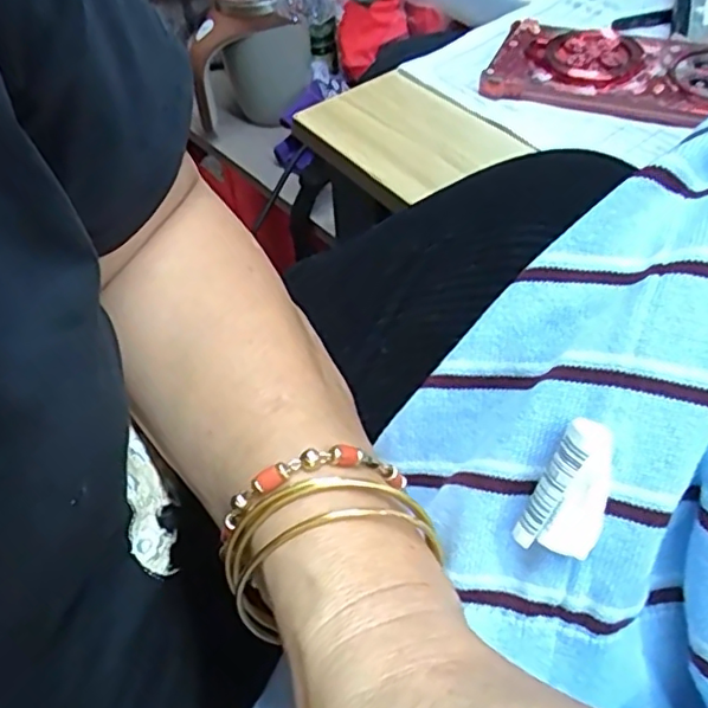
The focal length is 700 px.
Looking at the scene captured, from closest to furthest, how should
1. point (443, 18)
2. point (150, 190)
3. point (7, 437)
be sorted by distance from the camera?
point (7, 437)
point (150, 190)
point (443, 18)

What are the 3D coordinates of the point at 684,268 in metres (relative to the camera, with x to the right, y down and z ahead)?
(0.090, -0.023, 0.193)

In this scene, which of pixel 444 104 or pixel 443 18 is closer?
pixel 444 104

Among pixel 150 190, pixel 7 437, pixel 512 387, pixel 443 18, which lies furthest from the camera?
pixel 443 18

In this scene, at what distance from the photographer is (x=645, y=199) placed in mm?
206

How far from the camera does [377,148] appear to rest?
0.41m

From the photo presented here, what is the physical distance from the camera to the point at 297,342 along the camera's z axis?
0.805 feet

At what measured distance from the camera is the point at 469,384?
0.22 m

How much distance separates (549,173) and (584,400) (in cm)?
11.2

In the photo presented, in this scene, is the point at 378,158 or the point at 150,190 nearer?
the point at 150,190

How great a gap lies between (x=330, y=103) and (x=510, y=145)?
0.386 feet

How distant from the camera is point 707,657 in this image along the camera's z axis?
0.19 meters

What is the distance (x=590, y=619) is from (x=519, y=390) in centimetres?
6.8

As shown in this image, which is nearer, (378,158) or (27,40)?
(27,40)

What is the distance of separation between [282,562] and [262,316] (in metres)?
0.10

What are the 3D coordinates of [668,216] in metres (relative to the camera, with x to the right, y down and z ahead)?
(0.092, -0.040, 0.208)

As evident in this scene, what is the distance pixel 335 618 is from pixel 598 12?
0.47 metres

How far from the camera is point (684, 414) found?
0.607 feet

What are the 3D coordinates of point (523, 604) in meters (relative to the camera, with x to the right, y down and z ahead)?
(0.048, 0.071, 0.197)

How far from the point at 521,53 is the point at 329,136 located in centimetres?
13.8

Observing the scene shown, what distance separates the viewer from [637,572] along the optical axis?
0.19 meters

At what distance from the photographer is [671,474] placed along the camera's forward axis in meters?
0.18

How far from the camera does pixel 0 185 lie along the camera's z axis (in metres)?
0.17
